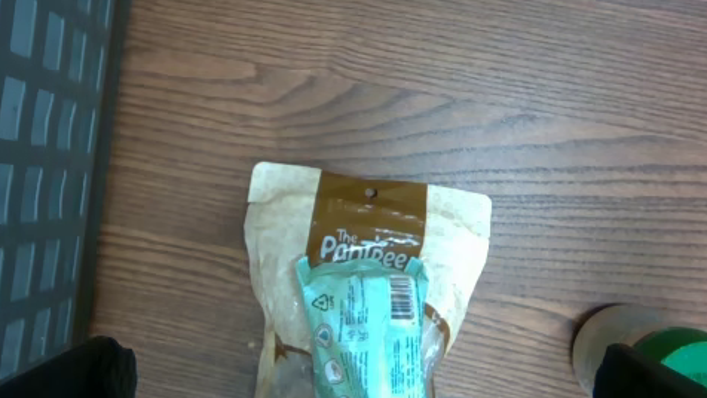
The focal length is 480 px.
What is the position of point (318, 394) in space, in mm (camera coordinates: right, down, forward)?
(-18, 100, 249)

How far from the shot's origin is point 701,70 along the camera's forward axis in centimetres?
30.8

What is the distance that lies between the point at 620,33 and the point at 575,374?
0.735 ft

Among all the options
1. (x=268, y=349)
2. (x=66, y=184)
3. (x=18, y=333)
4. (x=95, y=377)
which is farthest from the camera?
(x=268, y=349)

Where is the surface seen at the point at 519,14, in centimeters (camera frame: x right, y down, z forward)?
(10.9, -12.1, 31.3)

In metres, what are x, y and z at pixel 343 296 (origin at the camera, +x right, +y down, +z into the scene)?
(-0.005, 0.053, 0.262)

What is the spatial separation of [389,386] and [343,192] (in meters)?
0.116

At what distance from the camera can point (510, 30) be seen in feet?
1.027

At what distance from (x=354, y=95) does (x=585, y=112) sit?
0.497 ft

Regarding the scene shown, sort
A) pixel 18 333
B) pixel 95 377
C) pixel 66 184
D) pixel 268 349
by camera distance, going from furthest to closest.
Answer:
pixel 268 349 > pixel 66 184 > pixel 18 333 > pixel 95 377

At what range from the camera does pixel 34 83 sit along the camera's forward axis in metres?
0.213

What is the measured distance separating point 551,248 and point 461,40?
14.8 cm

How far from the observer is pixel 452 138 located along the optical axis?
31.4 centimetres

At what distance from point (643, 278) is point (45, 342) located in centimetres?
35.2

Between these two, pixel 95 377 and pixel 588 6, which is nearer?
pixel 95 377

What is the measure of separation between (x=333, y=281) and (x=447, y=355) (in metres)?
0.104

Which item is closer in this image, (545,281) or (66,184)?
(66,184)

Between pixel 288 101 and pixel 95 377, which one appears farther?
pixel 288 101

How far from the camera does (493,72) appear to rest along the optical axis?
0.313m

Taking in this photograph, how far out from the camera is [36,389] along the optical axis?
0.072 m

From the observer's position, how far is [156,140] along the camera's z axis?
32.0cm

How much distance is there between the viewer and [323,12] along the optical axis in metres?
0.317

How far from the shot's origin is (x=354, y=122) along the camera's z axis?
316 mm
